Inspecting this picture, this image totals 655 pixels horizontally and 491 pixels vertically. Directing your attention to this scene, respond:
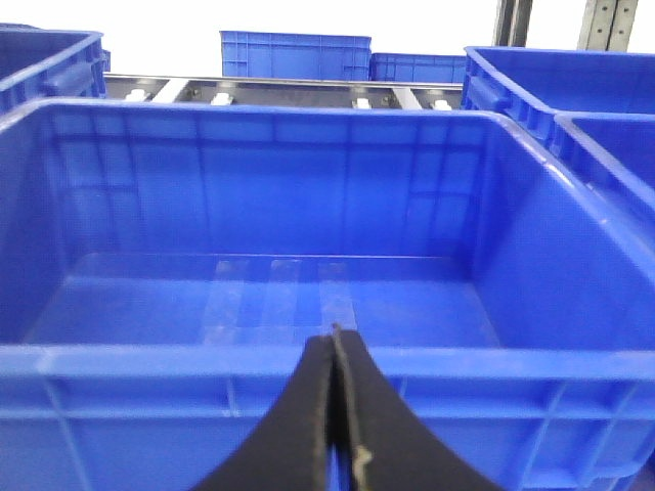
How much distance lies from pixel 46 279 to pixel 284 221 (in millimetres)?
221

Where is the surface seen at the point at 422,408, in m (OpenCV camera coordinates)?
(0.040, 0.072, 0.210)

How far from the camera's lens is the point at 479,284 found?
48.7 cm

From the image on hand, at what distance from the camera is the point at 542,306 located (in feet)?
1.213

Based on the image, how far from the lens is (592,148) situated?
1.330 feet

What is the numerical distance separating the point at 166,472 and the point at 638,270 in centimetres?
25.7

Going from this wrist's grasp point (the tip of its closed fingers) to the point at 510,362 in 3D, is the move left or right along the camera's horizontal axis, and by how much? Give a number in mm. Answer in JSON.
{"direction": "right", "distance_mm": 69}

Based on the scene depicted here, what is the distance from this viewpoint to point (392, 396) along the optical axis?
85 millimetres

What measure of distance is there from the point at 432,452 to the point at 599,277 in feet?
0.915

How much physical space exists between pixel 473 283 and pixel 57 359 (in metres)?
0.398

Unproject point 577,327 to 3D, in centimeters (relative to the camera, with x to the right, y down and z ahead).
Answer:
(16.2, 6.0, 32.5)

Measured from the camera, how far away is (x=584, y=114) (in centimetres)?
47.5

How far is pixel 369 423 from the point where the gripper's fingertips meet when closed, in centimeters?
4.0

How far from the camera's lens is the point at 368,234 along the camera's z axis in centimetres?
52.3

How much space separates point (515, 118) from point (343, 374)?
519 mm

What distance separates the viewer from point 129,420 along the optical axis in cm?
21.2

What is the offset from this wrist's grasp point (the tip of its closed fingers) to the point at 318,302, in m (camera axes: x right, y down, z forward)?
(-0.008, 0.033, 0.360)

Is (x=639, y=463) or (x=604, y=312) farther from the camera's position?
(x=604, y=312)

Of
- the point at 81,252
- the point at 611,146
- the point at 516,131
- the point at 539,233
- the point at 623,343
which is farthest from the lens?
the point at 81,252

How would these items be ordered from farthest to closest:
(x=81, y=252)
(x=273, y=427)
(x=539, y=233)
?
(x=81, y=252), (x=539, y=233), (x=273, y=427)

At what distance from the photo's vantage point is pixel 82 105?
44.6 cm

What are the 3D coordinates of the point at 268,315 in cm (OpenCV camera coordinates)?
(-5.1, 7.5, 46.1)

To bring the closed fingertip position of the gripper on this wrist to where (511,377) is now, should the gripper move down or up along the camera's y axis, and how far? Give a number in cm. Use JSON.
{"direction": "down", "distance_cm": 2.3}

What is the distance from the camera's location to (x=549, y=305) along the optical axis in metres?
0.361

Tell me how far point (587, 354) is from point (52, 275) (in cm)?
43.7

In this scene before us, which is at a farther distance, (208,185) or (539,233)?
(208,185)

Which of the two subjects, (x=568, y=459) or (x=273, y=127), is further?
(x=273, y=127)
